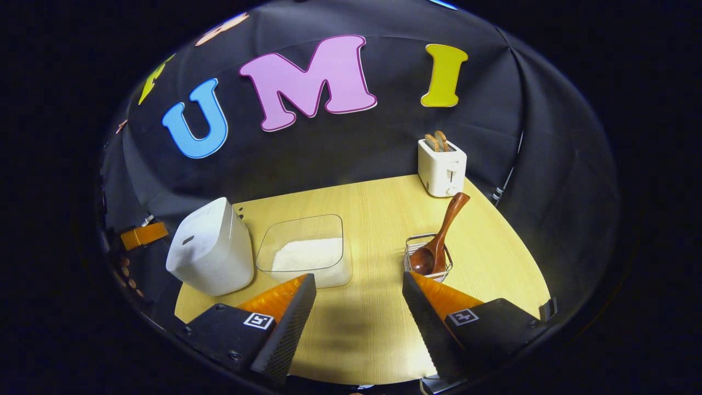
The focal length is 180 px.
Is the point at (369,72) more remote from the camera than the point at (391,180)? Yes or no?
No
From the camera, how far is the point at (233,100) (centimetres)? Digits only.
34.8
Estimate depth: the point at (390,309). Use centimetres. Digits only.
29.0
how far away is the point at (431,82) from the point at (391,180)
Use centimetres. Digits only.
46.6
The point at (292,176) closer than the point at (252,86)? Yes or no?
No
